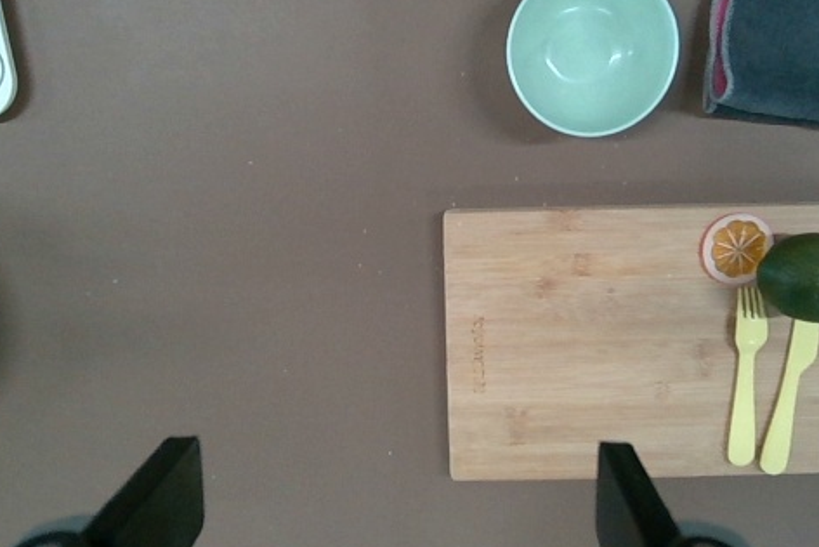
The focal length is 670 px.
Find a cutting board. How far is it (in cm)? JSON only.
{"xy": [590, 323], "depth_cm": 55.2}
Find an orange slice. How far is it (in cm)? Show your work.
Pixel: (736, 240)
Endpoints: (717, 280), (749, 216)
Size in pixels = sqrt((749 - 717)**2 + (280 - 216)**2) = 72 px
Physical size ~ 5.6 cm
Distance = focal length * physical size / size in pixels = 670 * 5.6 / 72 = 52.1 cm
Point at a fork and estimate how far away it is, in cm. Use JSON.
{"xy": [752, 330], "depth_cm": 54.3}
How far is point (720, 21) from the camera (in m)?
0.498
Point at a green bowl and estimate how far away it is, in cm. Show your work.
Pixel: (594, 28)
Endpoints: (507, 48), (677, 48)
Size in pixels = 677 - 507 = 170 px
Physical size ~ 11.9 cm
Distance = focal length * physical size / size in pixels = 670 * 11.9 / 170 = 46.9 cm
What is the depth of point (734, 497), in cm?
59.6
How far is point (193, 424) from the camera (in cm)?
59.2
